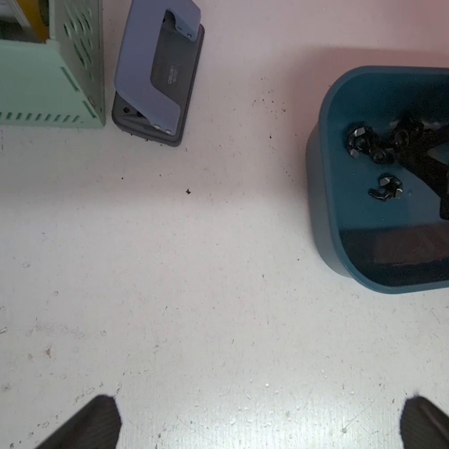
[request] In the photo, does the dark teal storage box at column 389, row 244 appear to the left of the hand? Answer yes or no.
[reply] no
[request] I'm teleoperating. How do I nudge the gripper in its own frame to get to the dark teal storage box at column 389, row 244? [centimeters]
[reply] Shift 13.0 centimeters to the right, 4.5 centimeters down and 20.2 centimeters forward.
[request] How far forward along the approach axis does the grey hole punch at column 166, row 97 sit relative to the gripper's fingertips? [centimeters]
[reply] Approximately 18.8 centimeters.
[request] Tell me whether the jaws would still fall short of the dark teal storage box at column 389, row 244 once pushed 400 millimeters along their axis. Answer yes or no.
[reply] no
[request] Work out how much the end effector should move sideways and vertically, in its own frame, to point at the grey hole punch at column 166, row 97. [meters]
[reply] To center the grey hole punch at column 166, row 97 on the tool axis, the gripper moves 0.070 meters to the left and 0.079 meters up.
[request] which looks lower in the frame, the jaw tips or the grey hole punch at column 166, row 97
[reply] The jaw tips are lower in the frame.
